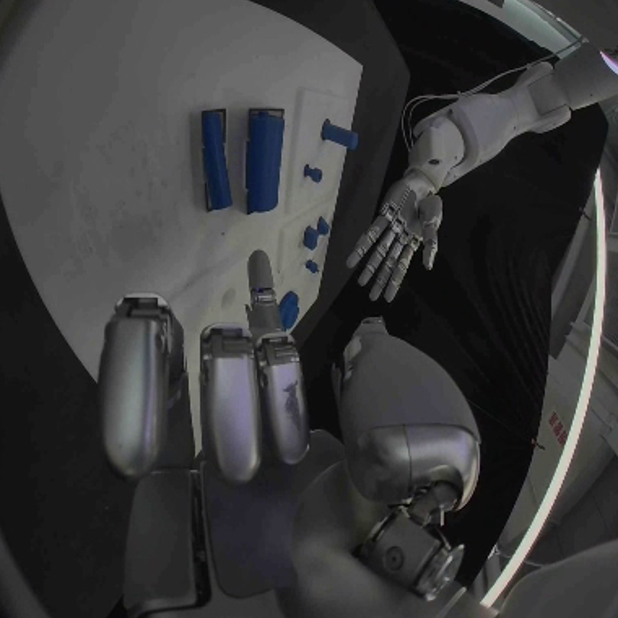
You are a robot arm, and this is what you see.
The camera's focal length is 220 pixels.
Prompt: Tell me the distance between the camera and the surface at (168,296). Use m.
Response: around 0.155 m

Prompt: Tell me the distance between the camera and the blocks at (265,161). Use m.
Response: around 0.153 m

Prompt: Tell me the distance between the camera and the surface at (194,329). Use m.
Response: around 0.186 m

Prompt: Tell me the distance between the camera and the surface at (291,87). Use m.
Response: around 0.170 m

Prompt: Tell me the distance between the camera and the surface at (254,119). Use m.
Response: around 0.133 m

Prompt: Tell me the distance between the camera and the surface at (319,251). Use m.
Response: around 0.416 m

